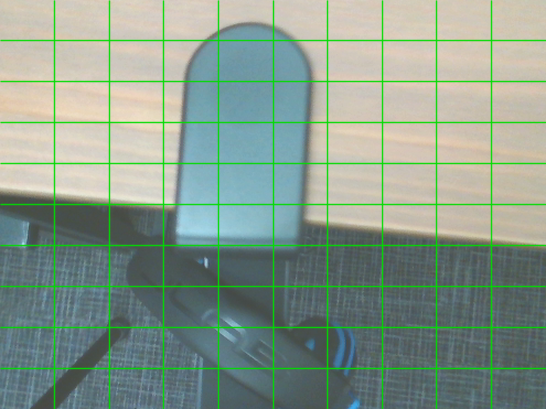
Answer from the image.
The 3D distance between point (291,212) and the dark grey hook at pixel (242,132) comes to 2.8 centimetres.
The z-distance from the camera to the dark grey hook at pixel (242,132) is 19.9 centimetres.
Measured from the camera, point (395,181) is 20.9 centimetres away.
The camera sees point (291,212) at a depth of 19.9 centimetres.
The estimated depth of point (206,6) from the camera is 21.1 centimetres.
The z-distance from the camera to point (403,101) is 21.0 centimetres.
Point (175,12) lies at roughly 21.1 centimetres from the camera.
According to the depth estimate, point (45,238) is 99.2 centimetres from the camera.
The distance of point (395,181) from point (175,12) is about 8.7 centimetres.
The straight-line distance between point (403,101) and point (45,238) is 87.4 centimetres.
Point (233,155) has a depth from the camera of 19.9 centimetres.
